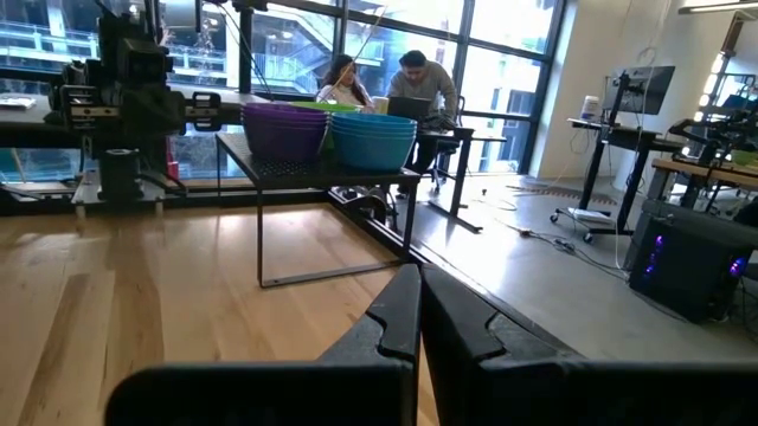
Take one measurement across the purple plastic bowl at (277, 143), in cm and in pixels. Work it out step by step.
Actual size ≈ 9.7 cm
Opposite edges: (247, 143), (320, 145)
Apparent size = sqrt((320 - 247)^2 + (145 - 143)^2) = 73 px
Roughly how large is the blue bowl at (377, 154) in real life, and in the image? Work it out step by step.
Actual size ≈ 9.6 cm
Opposite edges: (335, 149), (407, 155)
Apparent size = sqrt((407 - 335)^2 + (155 - 149)^2) = 72 px
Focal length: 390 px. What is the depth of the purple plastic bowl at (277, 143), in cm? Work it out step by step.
Distance = focal length * actual size / apparent size = 390 * 9.7 / 73 = 51.8 cm
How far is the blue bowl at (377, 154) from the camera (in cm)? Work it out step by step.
Distance = focal length * actual size / apparent size = 390 * 9.6 / 72 = 52.0 cm
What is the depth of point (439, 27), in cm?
393.9
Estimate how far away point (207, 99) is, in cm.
56.0
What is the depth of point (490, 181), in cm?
476.9
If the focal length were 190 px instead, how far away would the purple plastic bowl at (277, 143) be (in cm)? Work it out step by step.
Distance = focal length * actual size / apparent size = 190 * 9.7 / 73 = 25.2 cm
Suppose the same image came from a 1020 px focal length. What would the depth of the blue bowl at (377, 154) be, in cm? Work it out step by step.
Distance = focal length * actual size / apparent size = 1020 * 9.6 / 72 = 136.0 cm
